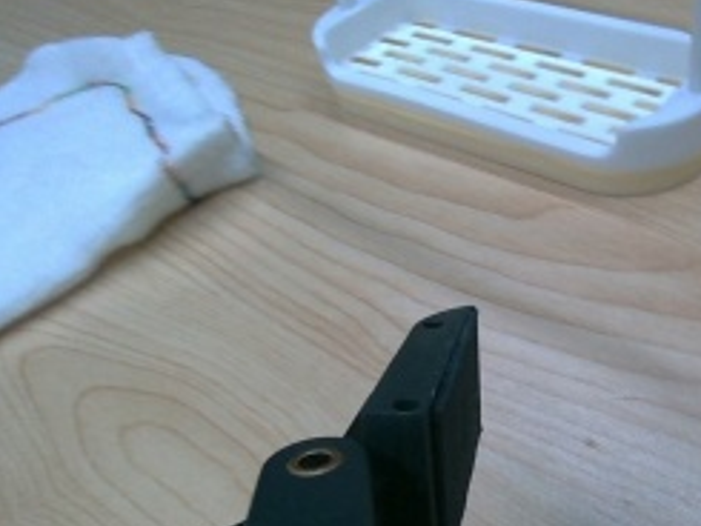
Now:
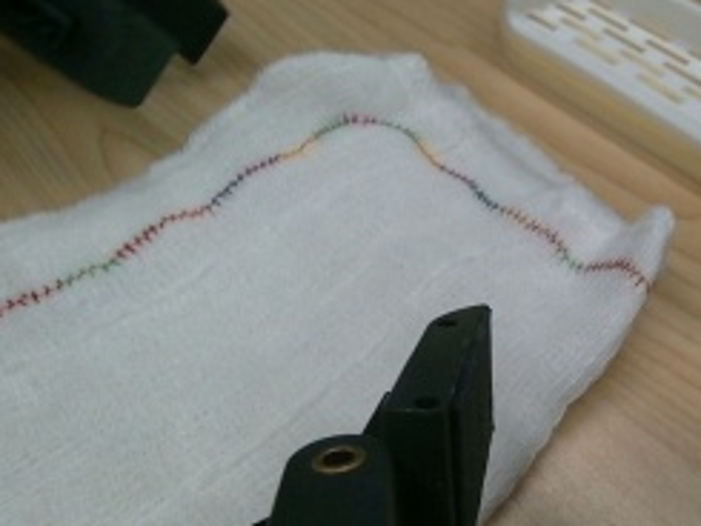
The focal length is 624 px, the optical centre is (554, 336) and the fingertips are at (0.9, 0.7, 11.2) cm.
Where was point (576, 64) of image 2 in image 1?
[398, 94]
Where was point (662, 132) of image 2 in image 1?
[490, 138]
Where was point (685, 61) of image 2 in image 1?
[511, 56]
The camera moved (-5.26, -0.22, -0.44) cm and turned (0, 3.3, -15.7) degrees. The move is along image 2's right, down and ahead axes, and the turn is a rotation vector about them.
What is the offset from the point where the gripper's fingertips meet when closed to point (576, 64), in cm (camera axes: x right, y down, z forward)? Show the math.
Match in image 1: (398, 94)
Lens distortion: small
Without the rotation = (398, 94) rotated by (0, -3.3, 15.7) degrees = (432, 52)
Shift in x = 432 - 576 = -144 px
Pixels from centre = 432 - 554 = -122 px
Depth = (focal length · move right - pixels from centre · move ahead) / shift = (624 · (-5.26) - (-122) · (-0.44)) / (-144) = (-3282.24 - 53.68) / (-144) = -3335.92 / (-144) = 23.2 cm
Right of the camera = (x - centre x) · depth / focal length = (576 - 554) · 23.2 / 624 = 0.8 cm
Down from the camera = (y - centre y) · depth / focal length = (64 - 336) · 23.2 / 624 = -10.1 cm
From the fingertips = (right, down, depth) - fingertips = (0.8, -10.1, 23.2) - (0.9, 0.7, 11.2) = (-0.1, -10.8, 12.0) cm
Between the fingers? no
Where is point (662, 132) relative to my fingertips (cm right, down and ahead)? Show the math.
Match in image 1: (490, 138)
Lens distortion: small
Without the rotation = (490, 138) rotated by (0, -3.3, 15.7) degrees = (510, 122)
Shift in x = 510 - 662 = -152 px
Pixels from centre = 510 - 554 = -44 px
Depth = (focal length · move right - pixels from centre · move ahead) / shift = (624 · (-5.26) - (-44) · (-0.44)) / (-152) = (-3282.24 - 19.36) / (-152) = -3301.6 / (-152) = 21.7 cm
Right of the camera = (x - centre x) · depth / focal length = (662 - 554) · 21.7 / 624 = 3.8 cm
Down from the camera = (y - centre y) · depth / focal length = (132 - 336) · 21.7 / 624 = -7.1 cm
From the fingertips = (right, down, depth) - fingertips = (3.8, -7.1, 21.7) - (0.9, 0.7, 11.2) = (2.9, -7.8, 10.5) cm
Between the fingers? no
